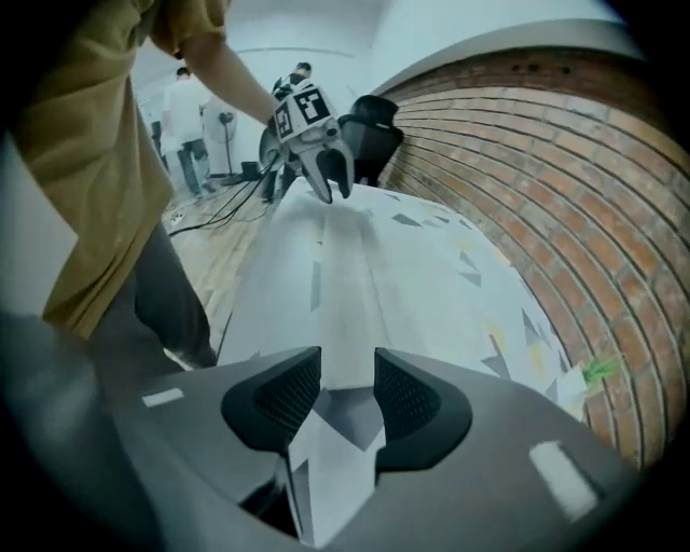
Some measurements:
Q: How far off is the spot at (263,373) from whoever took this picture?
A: 2.7 in
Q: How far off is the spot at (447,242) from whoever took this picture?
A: 14.0 in
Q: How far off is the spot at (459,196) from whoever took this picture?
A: 21.1 in
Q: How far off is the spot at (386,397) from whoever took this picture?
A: 3.5 in
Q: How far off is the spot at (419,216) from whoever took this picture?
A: 17.0 in
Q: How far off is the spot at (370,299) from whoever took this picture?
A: 7.6 in
